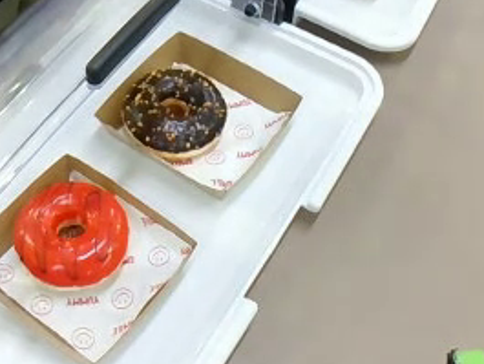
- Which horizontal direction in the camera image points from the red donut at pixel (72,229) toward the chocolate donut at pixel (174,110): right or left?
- right
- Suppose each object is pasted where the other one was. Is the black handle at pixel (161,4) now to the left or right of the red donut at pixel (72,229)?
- left
